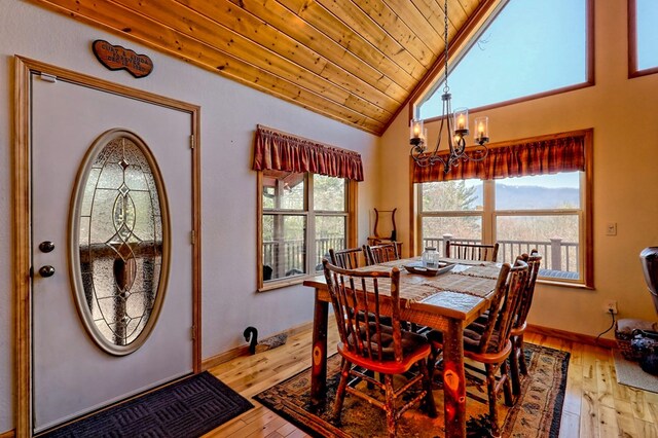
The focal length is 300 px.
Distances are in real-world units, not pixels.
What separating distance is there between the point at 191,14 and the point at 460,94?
317cm

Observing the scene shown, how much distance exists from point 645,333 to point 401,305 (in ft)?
7.96

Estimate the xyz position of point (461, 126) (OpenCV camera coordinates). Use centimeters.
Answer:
(93, -65, 212)

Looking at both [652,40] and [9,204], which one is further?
[652,40]

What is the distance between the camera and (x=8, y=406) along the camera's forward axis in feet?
5.49

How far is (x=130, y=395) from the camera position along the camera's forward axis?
2117 millimetres

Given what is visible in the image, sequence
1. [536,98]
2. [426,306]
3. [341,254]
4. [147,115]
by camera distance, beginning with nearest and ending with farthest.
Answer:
1. [426,306]
2. [147,115]
3. [341,254]
4. [536,98]

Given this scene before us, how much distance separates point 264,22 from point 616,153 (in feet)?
11.5

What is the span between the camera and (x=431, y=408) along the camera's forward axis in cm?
191

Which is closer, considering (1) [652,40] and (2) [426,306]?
(2) [426,306]

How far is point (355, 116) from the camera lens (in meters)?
4.02

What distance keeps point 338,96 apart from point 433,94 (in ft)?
4.79

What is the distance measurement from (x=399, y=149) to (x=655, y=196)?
2689 mm

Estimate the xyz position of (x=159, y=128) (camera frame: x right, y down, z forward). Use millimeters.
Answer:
(-1280, -689, 2293)

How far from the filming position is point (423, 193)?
4348 mm

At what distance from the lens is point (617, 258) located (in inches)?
116

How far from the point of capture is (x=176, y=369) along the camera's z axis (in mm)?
2365

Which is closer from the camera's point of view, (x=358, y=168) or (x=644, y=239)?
(x=644, y=239)

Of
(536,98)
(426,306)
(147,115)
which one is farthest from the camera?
(536,98)

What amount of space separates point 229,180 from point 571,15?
3.91 m

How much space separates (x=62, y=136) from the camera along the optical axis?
1.86 meters

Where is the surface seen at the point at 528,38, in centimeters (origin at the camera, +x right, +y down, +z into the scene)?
(226, -204, 342)

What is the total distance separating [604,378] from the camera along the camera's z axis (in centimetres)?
236
